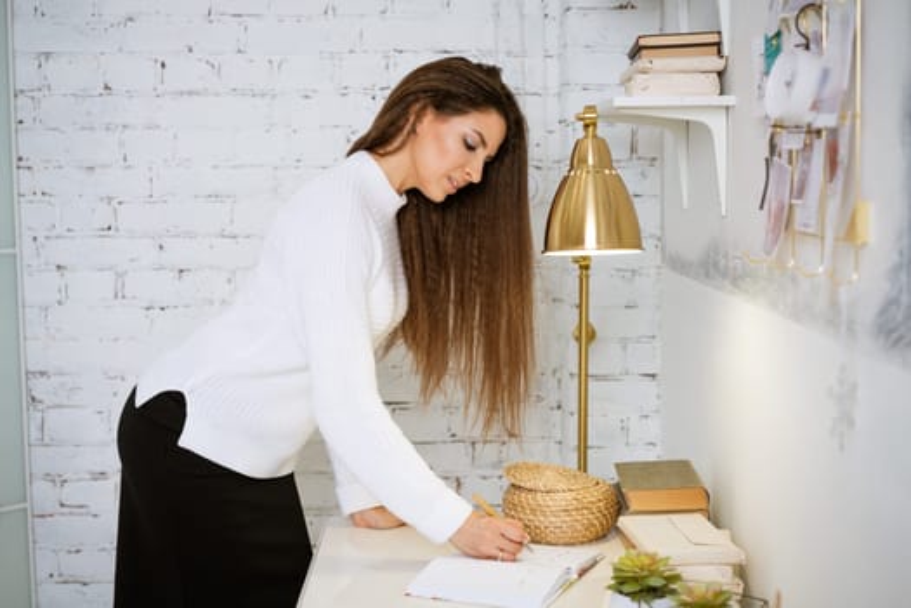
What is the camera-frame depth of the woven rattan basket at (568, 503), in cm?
178.3
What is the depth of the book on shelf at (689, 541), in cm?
162.5
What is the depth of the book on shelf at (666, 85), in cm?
198.5
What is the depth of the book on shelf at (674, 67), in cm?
197.6
